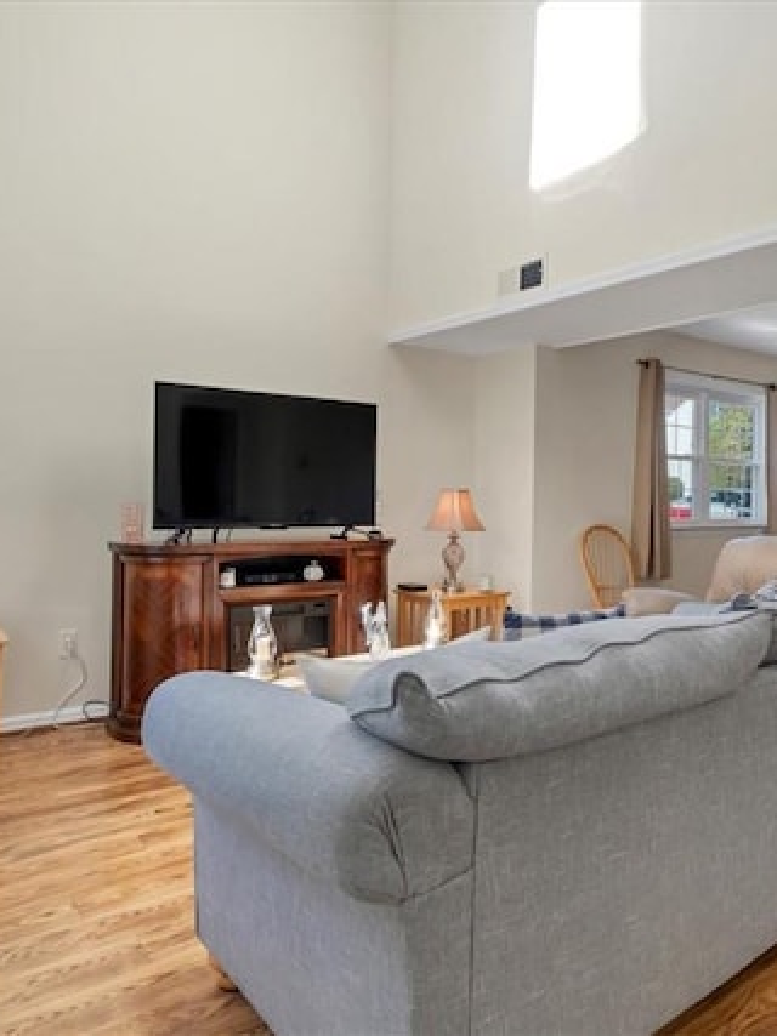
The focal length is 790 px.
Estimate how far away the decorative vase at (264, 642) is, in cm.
265.6
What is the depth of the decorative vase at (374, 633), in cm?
296.4
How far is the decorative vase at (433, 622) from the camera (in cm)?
315.2
